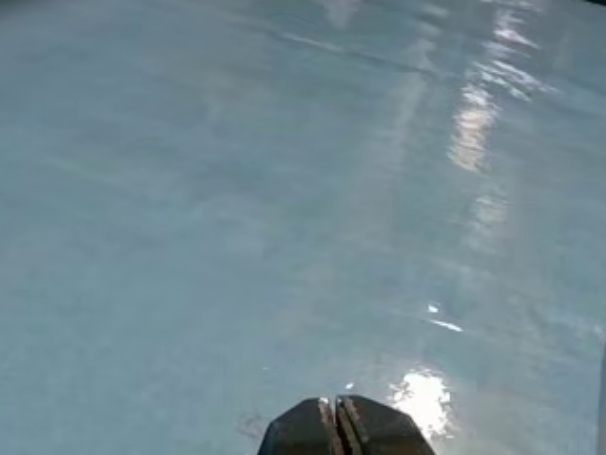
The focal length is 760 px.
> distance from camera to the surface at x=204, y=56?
49.7 centimeters, roughly.
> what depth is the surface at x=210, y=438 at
21.6 centimeters.
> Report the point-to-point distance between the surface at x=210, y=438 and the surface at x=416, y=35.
About 46.5 centimeters, straight-line.
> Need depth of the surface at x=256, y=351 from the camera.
The depth is 25.2 centimeters.
